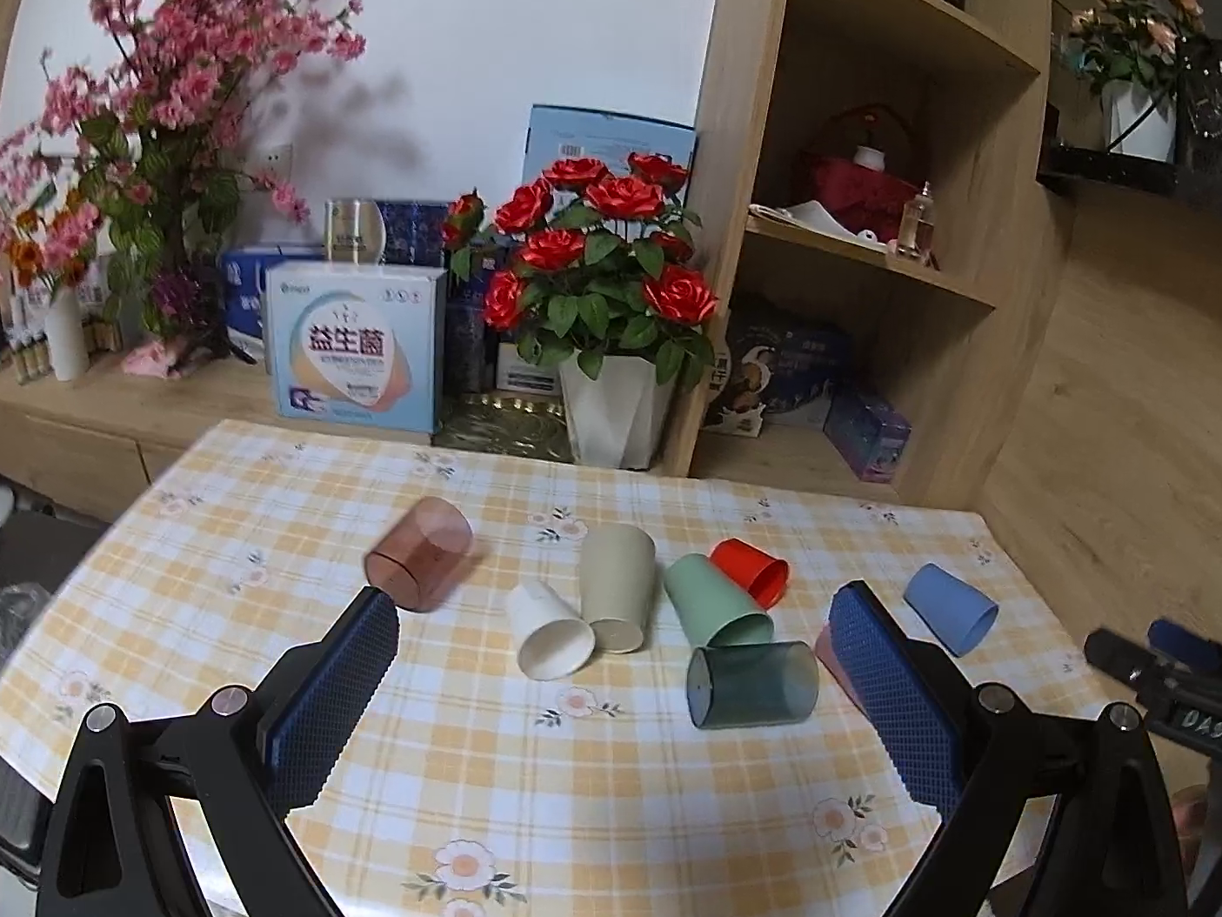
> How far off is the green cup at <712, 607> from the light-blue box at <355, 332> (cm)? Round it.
61cm
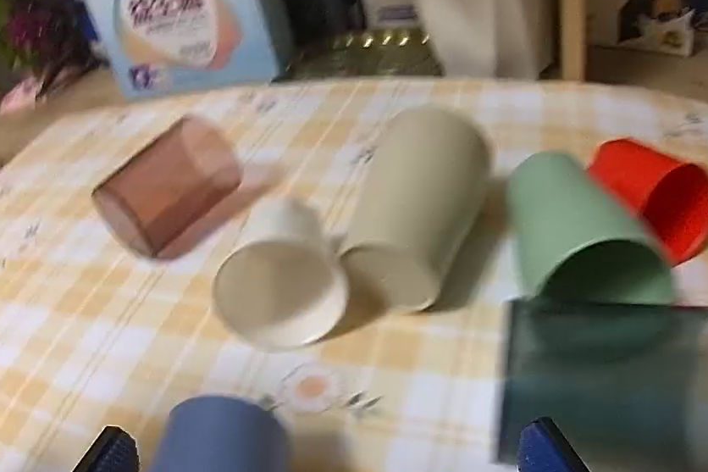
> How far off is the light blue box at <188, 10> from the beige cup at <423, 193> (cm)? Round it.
52cm
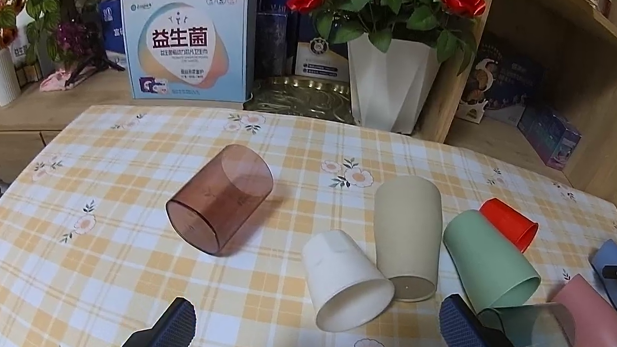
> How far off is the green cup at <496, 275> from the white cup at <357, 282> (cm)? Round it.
13cm
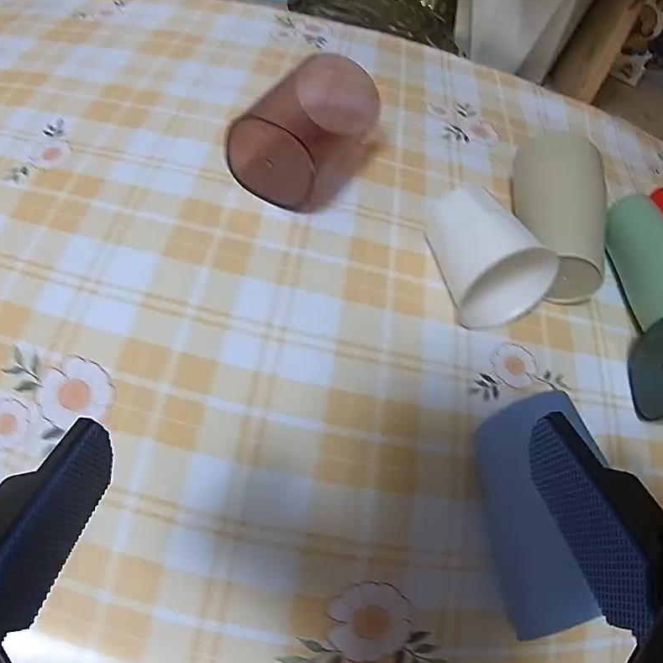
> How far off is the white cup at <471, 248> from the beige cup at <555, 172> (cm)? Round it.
10cm
